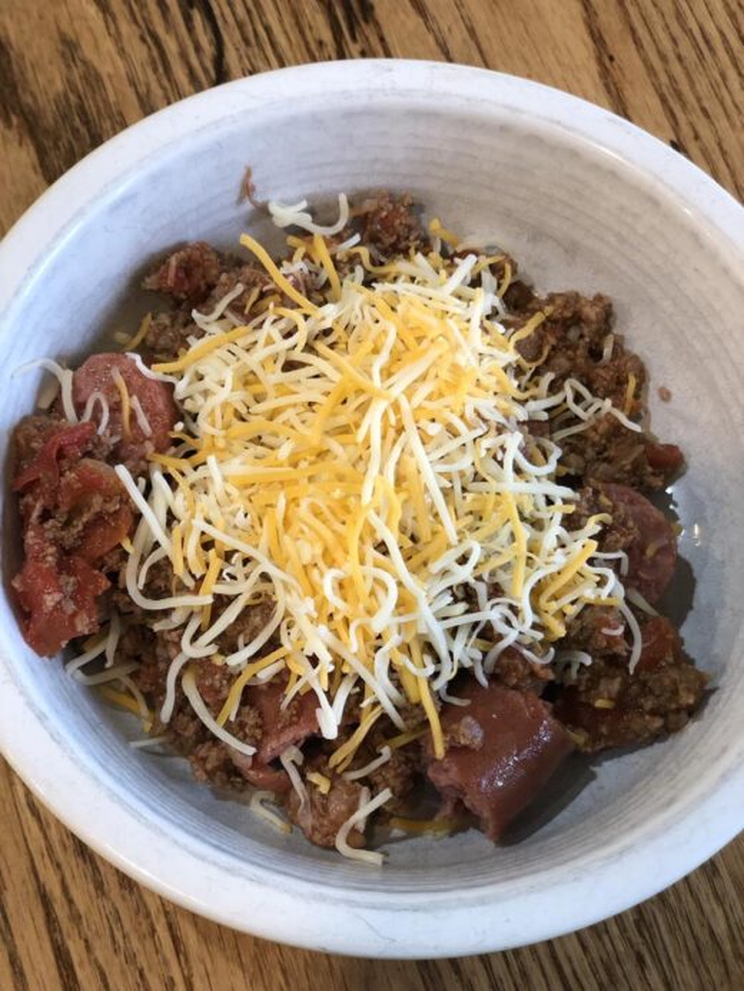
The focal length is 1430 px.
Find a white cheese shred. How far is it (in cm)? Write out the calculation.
Location: (352, 824)
Endpoints: (352, 860), (384, 788)
Apparent size = √((384 - 352)² + (860 - 788)²) = 79 px
Physical size ≈ 1.5 cm
Depth = focal length · physical size / apparent size = 1430 · 1.5 / 79 = 27.2 cm
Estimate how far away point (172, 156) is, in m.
0.289
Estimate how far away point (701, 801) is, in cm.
25.6
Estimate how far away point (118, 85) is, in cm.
33.6
